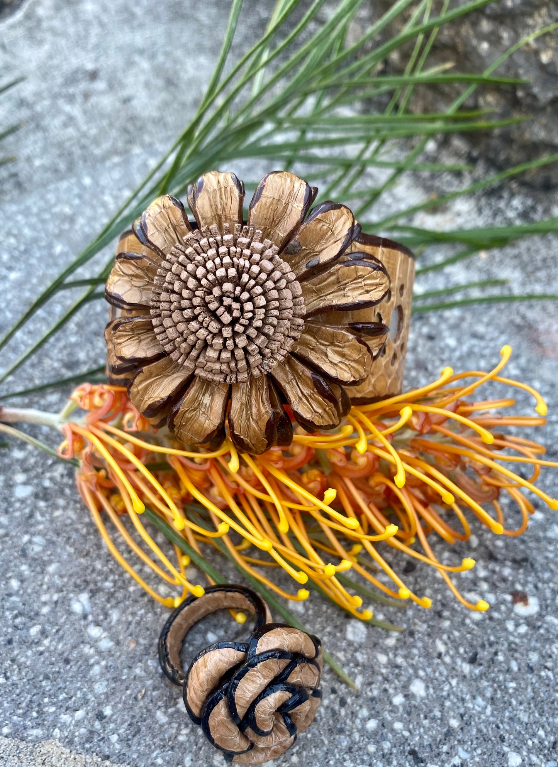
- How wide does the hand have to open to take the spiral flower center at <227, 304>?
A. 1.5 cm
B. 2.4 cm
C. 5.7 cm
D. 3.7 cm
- D.
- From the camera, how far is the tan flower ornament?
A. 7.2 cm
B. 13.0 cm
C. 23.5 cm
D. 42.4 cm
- C.
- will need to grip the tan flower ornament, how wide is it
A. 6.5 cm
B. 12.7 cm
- A.
